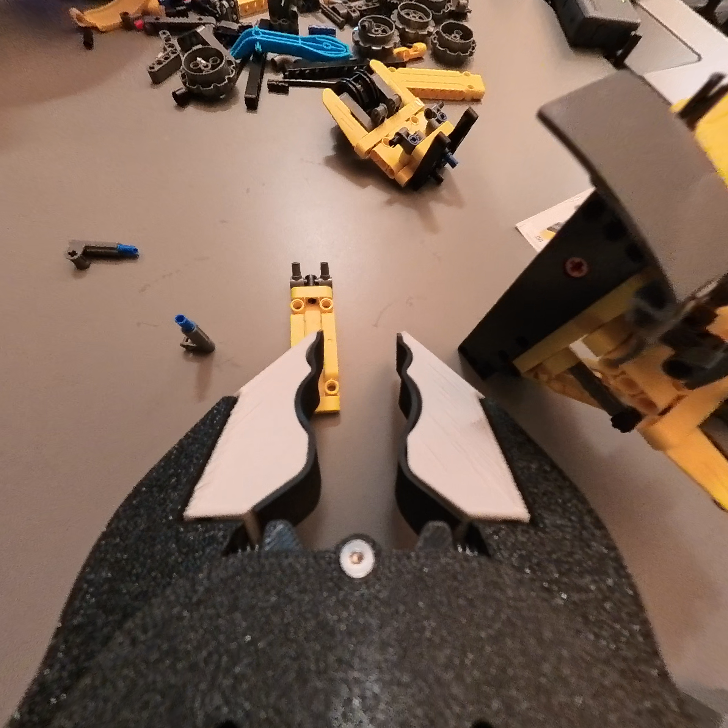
Query: Need depth of point (309, 314) from the camera. (Unit: millimeters)
Result: about 174 millimeters
Query: distance from camera to point (648, 574), in millimeters?
Result: about 147 millimeters
Query: I'd like to know which is nearer the camera: point (272, 427) or point (27, 90).
Result: point (272, 427)
Query: how far between point (224, 300) and point (27, 90)
(Unit: millimeters)
Result: about 222 millimeters
